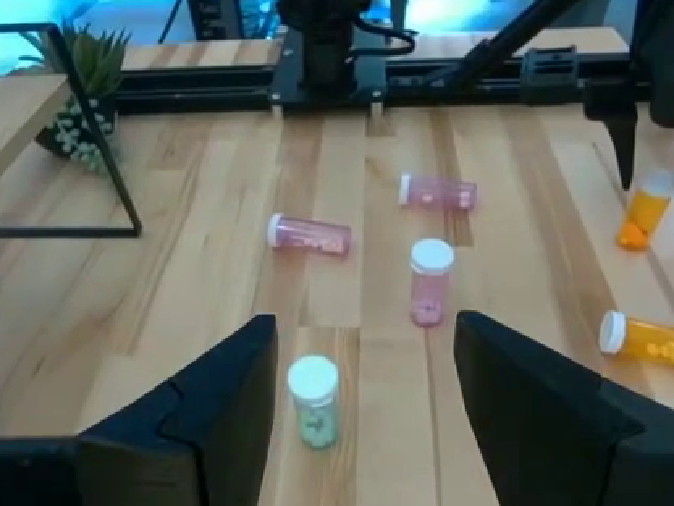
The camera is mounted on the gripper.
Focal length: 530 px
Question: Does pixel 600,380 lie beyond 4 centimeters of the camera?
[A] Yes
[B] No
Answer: [A] Yes

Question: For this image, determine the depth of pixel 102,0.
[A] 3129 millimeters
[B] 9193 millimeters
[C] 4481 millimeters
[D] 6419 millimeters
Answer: [A] 3129 millimeters

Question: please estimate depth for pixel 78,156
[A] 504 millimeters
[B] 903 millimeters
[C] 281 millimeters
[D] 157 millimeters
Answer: [A] 504 millimeters

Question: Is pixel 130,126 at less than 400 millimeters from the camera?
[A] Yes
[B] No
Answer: [B] No

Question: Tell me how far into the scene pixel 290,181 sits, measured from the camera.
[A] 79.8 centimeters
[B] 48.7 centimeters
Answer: [B] 48.7 centimeters

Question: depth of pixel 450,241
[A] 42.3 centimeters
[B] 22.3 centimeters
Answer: [A] 42.3 centimeters

